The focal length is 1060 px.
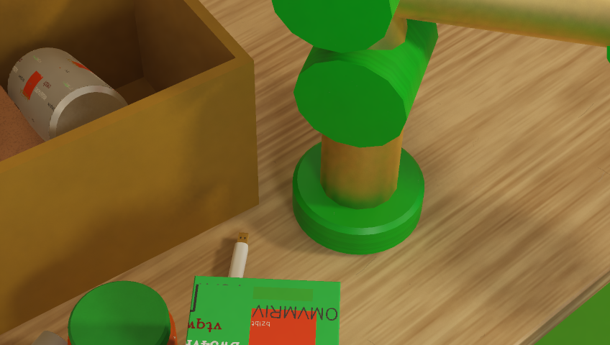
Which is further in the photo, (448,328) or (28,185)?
(448,328)

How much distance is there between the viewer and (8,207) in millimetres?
734

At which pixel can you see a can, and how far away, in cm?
[59,92], 79.7 cm

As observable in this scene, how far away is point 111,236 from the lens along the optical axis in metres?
0.82

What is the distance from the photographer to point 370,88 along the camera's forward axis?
0.74m

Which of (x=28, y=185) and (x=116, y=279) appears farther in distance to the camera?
(x=116, y=279)

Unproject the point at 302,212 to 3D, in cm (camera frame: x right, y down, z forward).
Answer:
(-0.2, 3.3, 87.2)

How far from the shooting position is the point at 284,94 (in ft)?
3.28

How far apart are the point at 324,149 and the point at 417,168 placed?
9.8 centimetres

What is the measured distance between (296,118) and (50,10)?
241 mm

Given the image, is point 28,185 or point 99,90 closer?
point 28,185

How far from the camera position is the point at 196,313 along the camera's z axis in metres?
0.66

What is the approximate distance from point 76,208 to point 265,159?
0.22 meters

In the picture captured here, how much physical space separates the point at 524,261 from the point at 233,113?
0.27 m

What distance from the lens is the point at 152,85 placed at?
997mm

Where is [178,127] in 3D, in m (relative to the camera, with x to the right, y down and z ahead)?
(-0.094, -0.033, 0.783)

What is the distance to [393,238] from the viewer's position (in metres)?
0.87

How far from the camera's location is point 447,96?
3.278 ft
